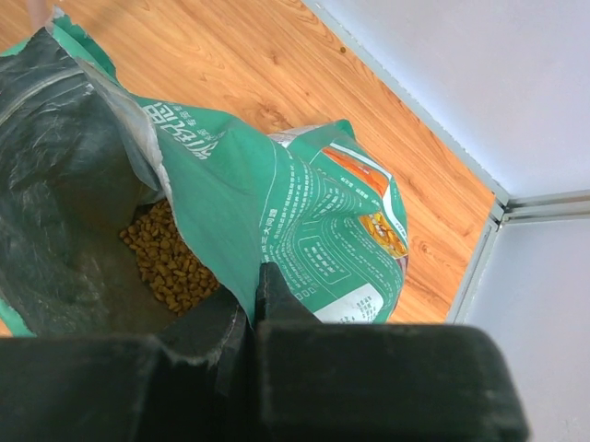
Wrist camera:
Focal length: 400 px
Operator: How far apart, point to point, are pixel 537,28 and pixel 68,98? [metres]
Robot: They're about 0.47 m apart.
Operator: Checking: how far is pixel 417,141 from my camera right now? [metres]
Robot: Somewhere near 0.56 m.
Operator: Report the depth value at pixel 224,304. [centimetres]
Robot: Estimated at 10 cm.
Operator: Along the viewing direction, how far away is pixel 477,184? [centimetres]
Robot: Roughly 62 cm.
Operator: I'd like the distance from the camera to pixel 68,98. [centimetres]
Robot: I'd estimate 14 cm.
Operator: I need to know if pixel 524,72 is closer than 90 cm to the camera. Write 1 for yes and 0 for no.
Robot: 1
